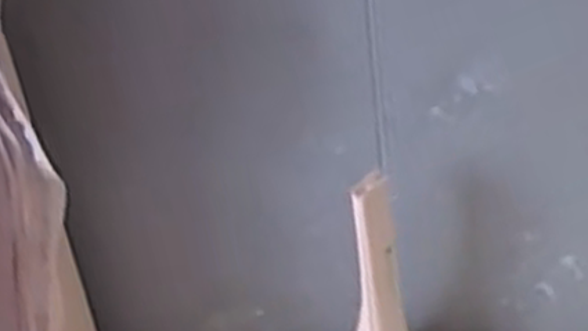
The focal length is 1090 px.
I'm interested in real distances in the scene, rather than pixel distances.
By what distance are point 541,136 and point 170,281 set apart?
1.362 feet

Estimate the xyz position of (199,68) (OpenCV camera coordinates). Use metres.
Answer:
(-0.093, -0.096, 1.095)

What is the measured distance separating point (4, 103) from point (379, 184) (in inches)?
12.85

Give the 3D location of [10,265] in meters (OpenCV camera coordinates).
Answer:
(-0.256, 0.091, 1.012)

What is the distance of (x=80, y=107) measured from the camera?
3.672 feet

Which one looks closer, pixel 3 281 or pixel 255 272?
pixel 3 281

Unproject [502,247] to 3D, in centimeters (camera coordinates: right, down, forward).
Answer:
(21.4, 8.4, 110.3)

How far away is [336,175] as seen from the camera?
1.059 meters

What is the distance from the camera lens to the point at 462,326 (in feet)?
3.834

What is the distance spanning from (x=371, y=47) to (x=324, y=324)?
12.41 inches

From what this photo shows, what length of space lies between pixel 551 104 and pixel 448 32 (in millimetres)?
120

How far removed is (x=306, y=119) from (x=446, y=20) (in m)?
0.175

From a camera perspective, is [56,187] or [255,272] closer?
[56,187]

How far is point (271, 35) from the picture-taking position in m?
1.042

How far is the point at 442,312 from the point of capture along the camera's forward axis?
3.798ft

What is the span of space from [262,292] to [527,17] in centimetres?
40.5

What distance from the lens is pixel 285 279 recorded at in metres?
1.121

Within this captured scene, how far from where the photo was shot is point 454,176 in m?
1.053

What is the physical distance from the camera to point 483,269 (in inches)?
44.19

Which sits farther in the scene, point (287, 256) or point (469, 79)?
point (287, 256)

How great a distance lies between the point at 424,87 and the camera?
994mm
